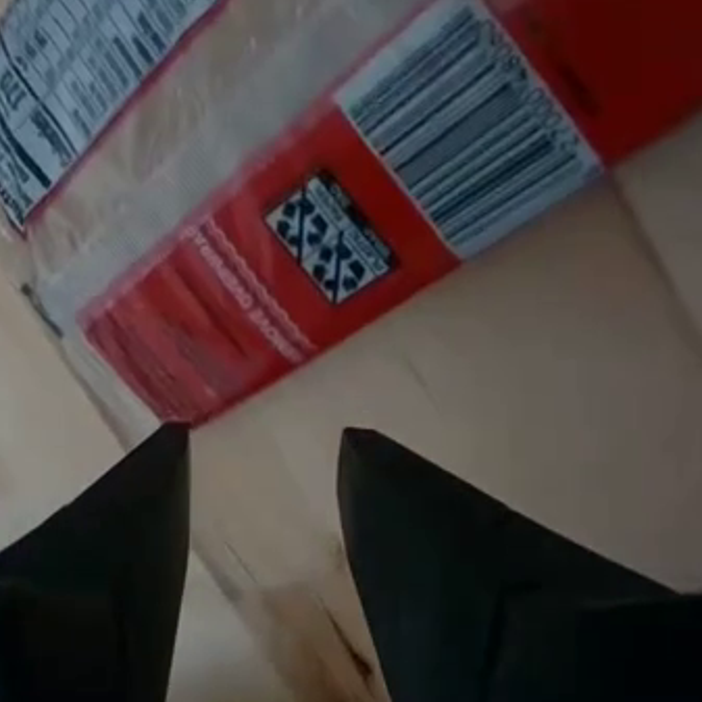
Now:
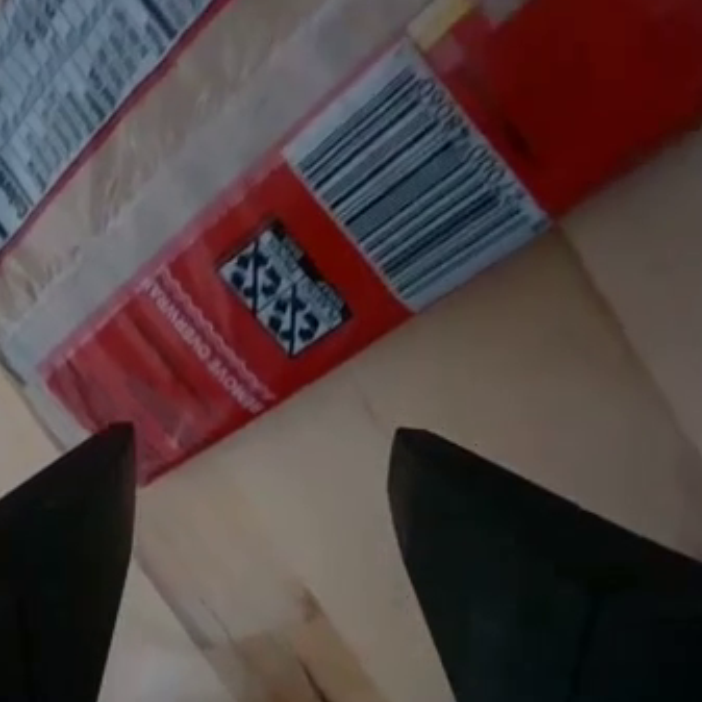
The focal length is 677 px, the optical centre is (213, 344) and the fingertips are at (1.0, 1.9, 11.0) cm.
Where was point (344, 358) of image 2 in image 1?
[389, 307]
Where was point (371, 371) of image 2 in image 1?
[414, 323]
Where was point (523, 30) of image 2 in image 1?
out of view
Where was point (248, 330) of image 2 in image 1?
[292, 279]
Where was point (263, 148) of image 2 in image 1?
[314, 93]
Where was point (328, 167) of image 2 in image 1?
[379, 112]
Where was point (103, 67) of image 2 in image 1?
[151, 11]
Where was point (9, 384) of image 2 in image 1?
[46, 335]
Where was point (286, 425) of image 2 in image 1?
[326, 377]
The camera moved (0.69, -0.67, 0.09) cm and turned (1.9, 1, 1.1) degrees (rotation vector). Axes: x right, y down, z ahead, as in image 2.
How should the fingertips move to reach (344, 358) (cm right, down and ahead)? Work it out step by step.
In image 1: (389, 307)
Lens distortion: small
With the camera's turn undone = (389, 307) rotated by (-1.9, -1, -1.1) degrees = (376, 326)
Disparity in x = 376 − 344 = 32 px
Pixels from centre = 376 − 213 = 163 px
Depth = (focal length × move right − pixels from centre × move ahead) / disparity = (677 × 0.69 − 163 × 0.09) / 32 = (467.13 − 14.67) / 32 = 452.46 / 32 = 14.1 cm
Right of the camera = (x − centre x) × depth / focal length = (344 − 213) × 14.1 / 677 = 2.7 cm
Down from the camera = (y − centre y) × depth / focal length = (358 − 344) × 14.1 / 677 = 0.3 cm
From the fingertips = (right, down, depth) − fingertips = (2.7, 0.3, 14.1) − (1.0, 1.9, 11.0) = (1.7, -1.6, 3.1) cm
Between the fingers? no
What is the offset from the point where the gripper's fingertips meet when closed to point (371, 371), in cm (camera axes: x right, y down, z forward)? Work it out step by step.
In image 1: (414, 323)
Lens distortion: small
With the camera's turn undone = (414, 323) rotated by (-1.9, -1, -1.1) degrees = (401, 342)
Disparity in x = 401 − 371 = 30 px
Pixels from centre = 401 − 213 = 188 px
Depth = (focal length × move right − pixels from centre × move ahead) / disparity = (677 × 0.69 − 188 × 0.09) / 30 = (467.13 − 16.92) / 30 = 450.21 / 30 = 15.0 cm
Right of the camera = (x − centre x) × depth / focal length = (371 − 213) × 15.0 / 677 = 3.5 cm
Down from the camera = (y − centre y) × depth / focal length = (371 − 344) × 15.0 / 677 = 0.6 cm
From the fingertips = (right, down, depth) − fingertips = (3.5, 0.6, 15.0) − (1.0, 1.9, 11.0) = (2.5, -1.3, 4.0) cm
Between the fingers? no
